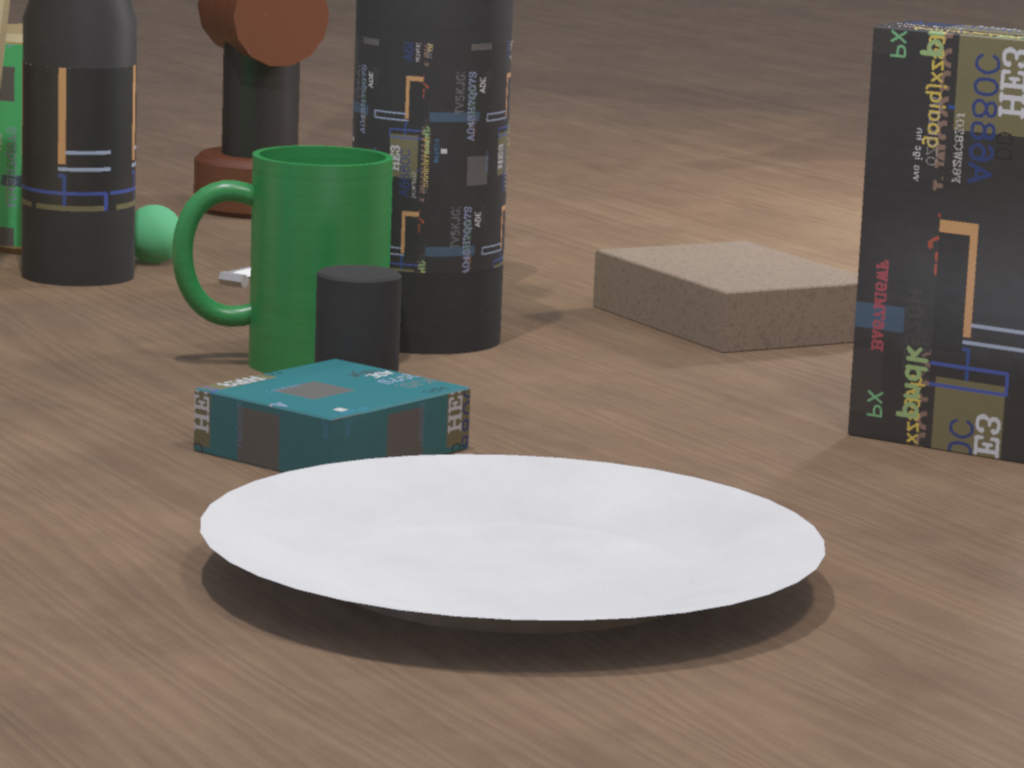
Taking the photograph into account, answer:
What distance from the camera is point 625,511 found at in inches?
46.00

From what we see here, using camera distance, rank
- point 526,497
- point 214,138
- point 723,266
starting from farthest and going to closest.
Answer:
point 214,138
point 723,266
point 526,497

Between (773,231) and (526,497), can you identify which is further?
(773,231)

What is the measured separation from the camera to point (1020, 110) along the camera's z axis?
50.49 inches

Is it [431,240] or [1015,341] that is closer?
[1015,341]

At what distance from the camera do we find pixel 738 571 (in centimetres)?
108.8

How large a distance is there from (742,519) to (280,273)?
1.130ft

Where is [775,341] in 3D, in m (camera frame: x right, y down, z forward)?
(0.131, -0.021, 1.526)

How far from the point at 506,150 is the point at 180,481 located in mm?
334

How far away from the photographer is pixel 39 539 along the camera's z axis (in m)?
1.132

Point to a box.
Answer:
(728, 295)

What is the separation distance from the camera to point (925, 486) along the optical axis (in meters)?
1.264

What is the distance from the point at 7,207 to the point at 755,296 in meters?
0.441

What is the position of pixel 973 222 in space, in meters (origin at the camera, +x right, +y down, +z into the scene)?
(0.196, -0.068, 1.302)

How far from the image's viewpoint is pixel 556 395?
1405 mm

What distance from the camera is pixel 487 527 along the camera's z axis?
1.158 meters

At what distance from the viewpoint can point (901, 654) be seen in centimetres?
103.4

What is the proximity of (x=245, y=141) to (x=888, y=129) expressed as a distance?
0.627 meters

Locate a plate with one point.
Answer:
[512,540]
